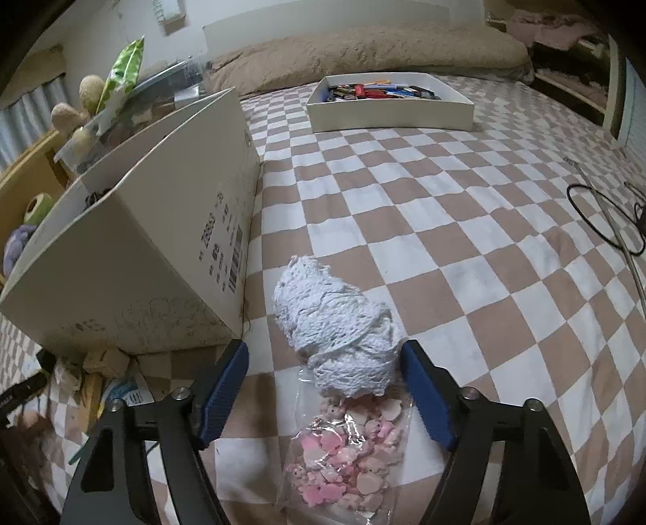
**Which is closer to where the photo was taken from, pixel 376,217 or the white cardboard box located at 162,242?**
the white cardboard box located at 162,242

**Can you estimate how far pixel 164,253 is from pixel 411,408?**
0.133 m

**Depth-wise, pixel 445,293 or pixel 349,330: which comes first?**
pixel 349,330

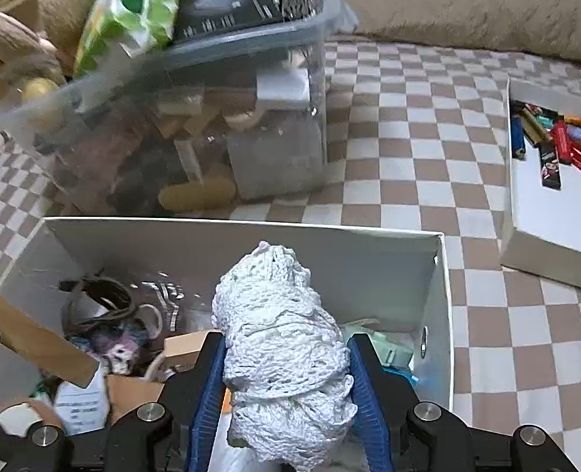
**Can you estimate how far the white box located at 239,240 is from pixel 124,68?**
0.166 m

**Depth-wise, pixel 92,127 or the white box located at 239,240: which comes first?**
the white box located at 239,240

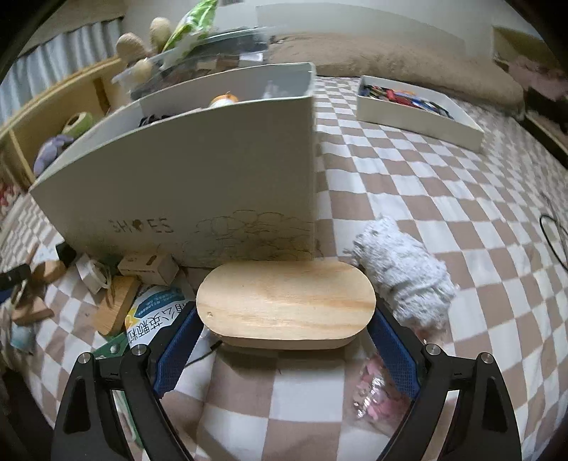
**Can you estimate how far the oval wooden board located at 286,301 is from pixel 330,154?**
0.217 m

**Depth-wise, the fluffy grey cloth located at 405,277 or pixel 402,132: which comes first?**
the fluffy grey cloth located at 405,277

